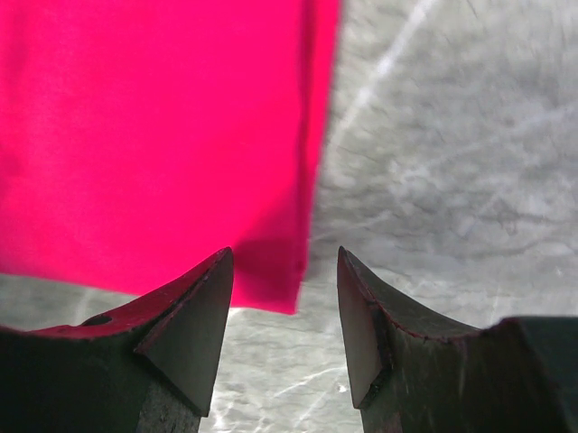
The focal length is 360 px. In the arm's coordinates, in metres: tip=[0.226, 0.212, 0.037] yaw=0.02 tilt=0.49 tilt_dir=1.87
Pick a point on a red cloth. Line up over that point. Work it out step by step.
Red cloth: pixel (161, 122)
Spot straight below the gripper: (293, 232)
Error right in the picture ≈ -0.059 m
Error up in the picture ≈ 0.052 m
Picture right, in the arm's axes = (cos(yaw), sin(yaw)) = (cos(0.02), sin(0.02)) = (1.000, 0.020)
Picture up, in the arm's axes = (-sin(yaw), cos(yaw)) = (-0.020, 1.000)
Move = error right * picture right + error up * picture up = -0.059 * (1.000, 0.020) + 0.052 * (-0.020, 1.000) = (-0.060, 0.051) m
Goal = tip + move = (0.226, 0.212) + (-0.060, 0.051) = (0.166, 0.263) m
Length of the move = sqrt((-0.060)^2 + 0.051^2) = 0.079 m
Already lined up (within 0.02 m)? 0.079 >= 0.02, so no
